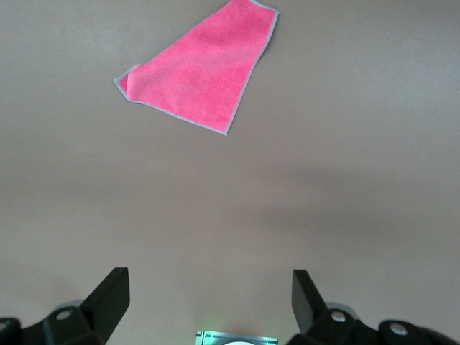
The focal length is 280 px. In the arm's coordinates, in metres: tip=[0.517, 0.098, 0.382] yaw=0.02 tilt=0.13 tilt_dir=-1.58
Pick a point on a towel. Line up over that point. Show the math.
Towel: at (195, 82)
Spot straight below the gripper: (224, 155)
Offset right in the image ≈ -0.048 m
Offset up in the image ≈ 0.134 m
Image right, in the arm's axes = (cos(yaw), sin(yaw)) = (cos(0.02), sin(0.02)) = (1.000, 0.020)
Image up, in the arm's axes = (-sin(yaw), cos(yaw)) = (-0.020, 1.000)
Move = offset right · image right + offset up · image up = -0.048 · (1.000, 0.020) + 0.134 · (-0.020, 1.000) = (-0.051, 0.133) m
Goal = tip + move = (0.517, 0.098) + (-0.051, 0.133) = (0.466, 0.231) m
Distance to move = √((-0.051)² + 0.133²) = 0.142 m
Lined up before the move (within 0.02 m)? 0.142 ≥ 0.02, so no
